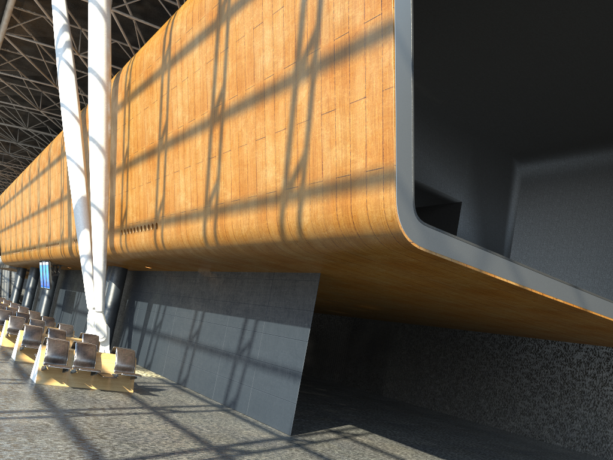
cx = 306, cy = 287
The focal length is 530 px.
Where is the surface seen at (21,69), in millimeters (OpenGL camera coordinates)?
(-20591, 15696, -38097)

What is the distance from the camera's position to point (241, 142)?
8673 millimetres

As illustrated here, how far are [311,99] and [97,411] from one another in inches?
232

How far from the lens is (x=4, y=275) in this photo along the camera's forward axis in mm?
51958

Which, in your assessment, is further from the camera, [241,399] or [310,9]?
[241,399]

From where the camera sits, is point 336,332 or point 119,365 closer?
point 119,365

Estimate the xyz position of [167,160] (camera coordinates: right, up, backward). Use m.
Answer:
(-3.00, 2.72, -11.36)

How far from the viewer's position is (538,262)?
16291mm

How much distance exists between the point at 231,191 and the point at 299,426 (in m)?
4.96

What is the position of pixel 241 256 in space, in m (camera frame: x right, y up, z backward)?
(-1.20, 0.57, -9.73)

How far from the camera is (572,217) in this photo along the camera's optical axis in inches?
618

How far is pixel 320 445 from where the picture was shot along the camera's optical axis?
921 cm

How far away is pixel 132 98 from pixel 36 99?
38.0 meters

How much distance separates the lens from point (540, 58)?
11.2m

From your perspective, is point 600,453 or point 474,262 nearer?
point 474,262

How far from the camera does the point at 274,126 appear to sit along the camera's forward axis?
7.84 m

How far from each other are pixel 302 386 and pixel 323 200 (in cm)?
1399

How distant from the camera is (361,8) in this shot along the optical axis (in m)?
6.20

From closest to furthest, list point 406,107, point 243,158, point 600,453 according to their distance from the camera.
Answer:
point 406,107
point 243,158
point 600,453

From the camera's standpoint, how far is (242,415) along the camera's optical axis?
10796mm

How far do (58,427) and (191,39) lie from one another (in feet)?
24.1

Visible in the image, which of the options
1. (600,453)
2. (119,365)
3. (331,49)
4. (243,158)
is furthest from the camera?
(600,453)

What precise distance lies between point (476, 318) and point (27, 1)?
29.6 m
